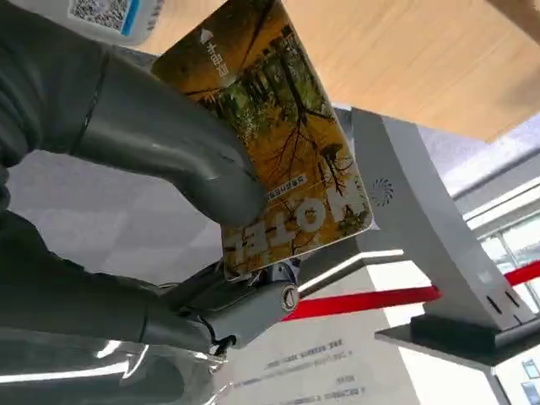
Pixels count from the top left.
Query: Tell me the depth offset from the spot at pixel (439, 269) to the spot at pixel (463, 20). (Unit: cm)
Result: -74.4 cm
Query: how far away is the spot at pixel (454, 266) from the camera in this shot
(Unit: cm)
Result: 95.7 cm
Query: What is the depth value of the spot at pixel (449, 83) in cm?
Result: 32.2 cm
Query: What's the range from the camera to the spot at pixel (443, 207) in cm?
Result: 106.2 cm
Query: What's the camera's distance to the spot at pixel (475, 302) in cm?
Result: 92.6 cm
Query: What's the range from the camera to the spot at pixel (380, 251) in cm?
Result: 255.6 cm
